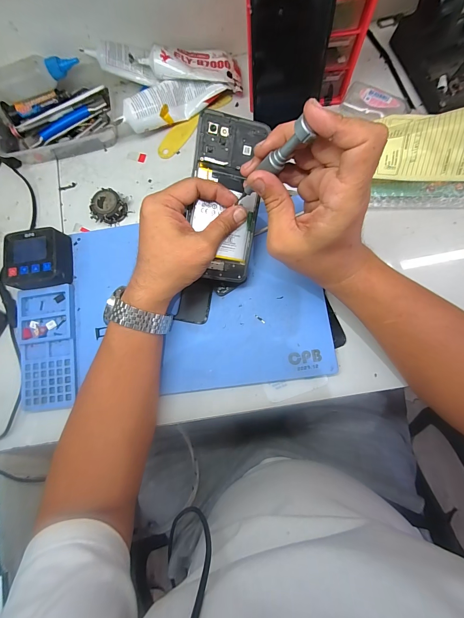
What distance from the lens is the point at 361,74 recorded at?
0.381 metres

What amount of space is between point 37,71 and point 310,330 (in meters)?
0.472

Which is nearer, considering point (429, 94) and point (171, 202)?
point (171, 202)

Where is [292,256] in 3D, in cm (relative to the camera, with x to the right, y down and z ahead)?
(5.1, -4.4, 23.2)

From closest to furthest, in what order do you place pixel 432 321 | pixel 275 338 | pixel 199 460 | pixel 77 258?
1. pixel 432 321
2. pixel 275 338
3. pixel 77 258
4. pixel 199 460

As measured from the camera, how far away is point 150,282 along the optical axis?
26.1cm

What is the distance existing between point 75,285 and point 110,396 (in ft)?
0.551

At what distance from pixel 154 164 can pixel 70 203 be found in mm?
128

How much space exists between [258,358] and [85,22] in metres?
0.450

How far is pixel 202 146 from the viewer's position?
0.912ft

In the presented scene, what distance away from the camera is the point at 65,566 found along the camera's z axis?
0.216m

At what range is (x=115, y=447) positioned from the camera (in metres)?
0.265

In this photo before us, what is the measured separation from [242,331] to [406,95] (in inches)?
15.03

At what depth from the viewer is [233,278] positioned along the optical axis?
0.313 metres

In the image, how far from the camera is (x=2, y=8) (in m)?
0.307

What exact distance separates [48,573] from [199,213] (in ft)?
1.093

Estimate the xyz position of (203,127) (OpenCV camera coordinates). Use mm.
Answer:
(-29, -182, 274)

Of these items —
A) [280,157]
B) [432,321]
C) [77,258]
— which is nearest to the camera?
[280,157]

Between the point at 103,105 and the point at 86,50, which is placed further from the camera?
the point at 103,105

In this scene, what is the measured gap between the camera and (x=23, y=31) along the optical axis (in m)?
0.329

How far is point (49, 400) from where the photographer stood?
1.081 feet

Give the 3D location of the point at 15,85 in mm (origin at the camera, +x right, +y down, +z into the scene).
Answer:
(-282, -291, 357)

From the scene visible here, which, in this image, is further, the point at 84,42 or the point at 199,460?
the point at 199,460
